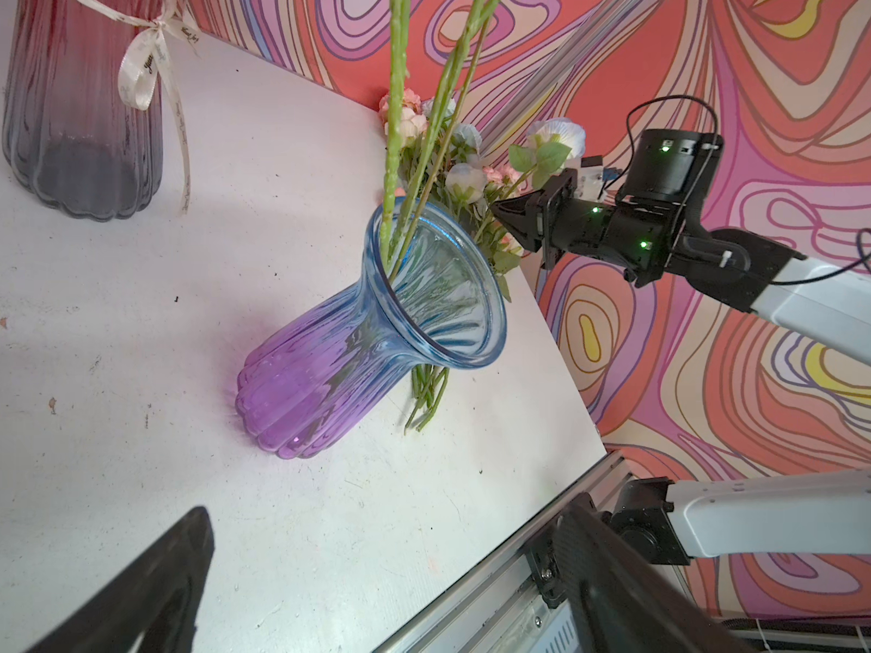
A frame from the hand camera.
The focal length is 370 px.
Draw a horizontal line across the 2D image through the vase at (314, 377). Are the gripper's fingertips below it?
Yes

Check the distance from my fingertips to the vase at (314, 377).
Around 159 mm

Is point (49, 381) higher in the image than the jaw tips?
Yes

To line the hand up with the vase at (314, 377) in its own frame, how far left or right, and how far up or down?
45 mm left; 54 mm down

